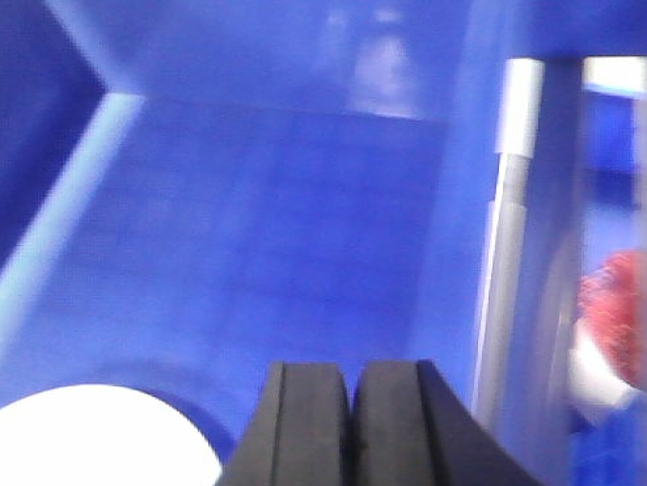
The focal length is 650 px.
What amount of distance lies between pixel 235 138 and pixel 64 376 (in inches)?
8.25

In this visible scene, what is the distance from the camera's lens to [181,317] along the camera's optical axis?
16.57 inches

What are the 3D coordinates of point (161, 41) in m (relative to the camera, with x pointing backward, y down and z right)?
(-0.469, -0.145, -0.116)

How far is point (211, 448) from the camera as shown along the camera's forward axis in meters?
0.367

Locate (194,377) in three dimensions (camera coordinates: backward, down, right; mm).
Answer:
(-396, 81, -78)

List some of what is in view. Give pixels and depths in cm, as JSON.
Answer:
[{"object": "blue crate", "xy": [254, 214], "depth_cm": 46.2}, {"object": "round white plate", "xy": [59, 484], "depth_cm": 35.9}]

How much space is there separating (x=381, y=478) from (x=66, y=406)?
0.326m

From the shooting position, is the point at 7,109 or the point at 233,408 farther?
the point at 7,109

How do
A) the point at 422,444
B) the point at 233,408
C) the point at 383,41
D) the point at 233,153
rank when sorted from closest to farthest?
the point at 422,444, the point at 233,408, the point at 383,41, the point at 233,153

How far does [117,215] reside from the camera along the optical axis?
18.79 inches

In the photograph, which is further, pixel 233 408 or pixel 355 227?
pixel 355 227

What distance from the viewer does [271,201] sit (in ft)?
1.530

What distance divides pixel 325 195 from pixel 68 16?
225 mm

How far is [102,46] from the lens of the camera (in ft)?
1.609

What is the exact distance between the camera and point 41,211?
48.6 cm

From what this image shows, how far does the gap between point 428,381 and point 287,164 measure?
388mm

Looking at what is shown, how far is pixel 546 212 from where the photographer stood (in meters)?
0.408

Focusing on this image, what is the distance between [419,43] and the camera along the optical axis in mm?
421
